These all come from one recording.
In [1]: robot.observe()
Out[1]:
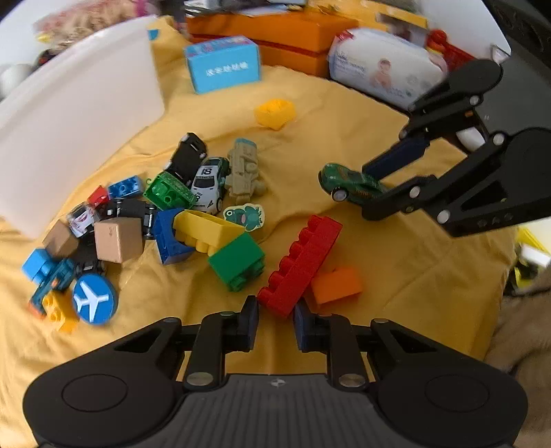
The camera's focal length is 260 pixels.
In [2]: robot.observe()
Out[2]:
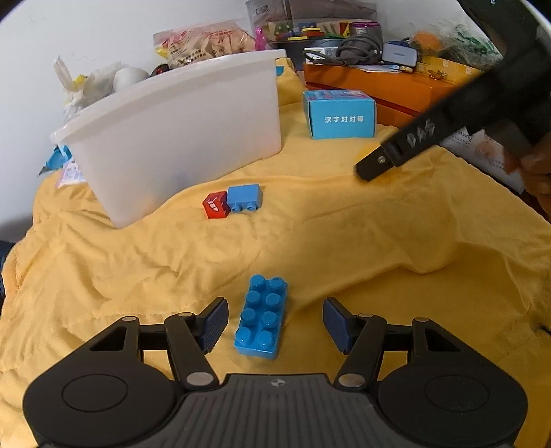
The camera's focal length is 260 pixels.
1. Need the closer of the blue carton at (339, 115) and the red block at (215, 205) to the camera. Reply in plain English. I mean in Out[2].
The red block is nearer the lens.
